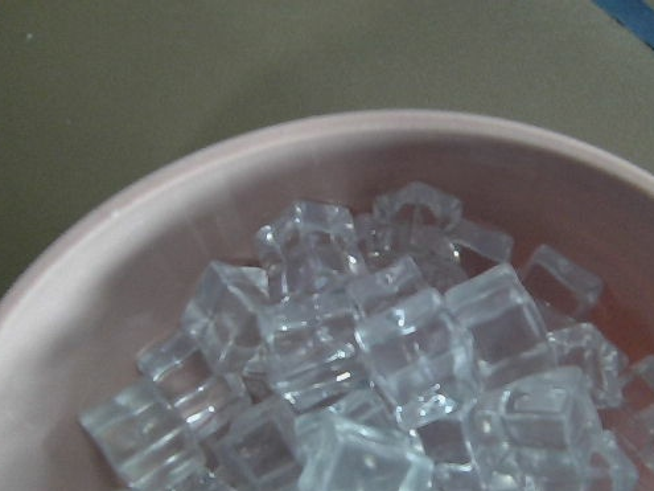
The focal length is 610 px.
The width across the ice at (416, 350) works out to 2.6 centimetres.
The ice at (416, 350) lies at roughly 14.7 centimetres from the camera.
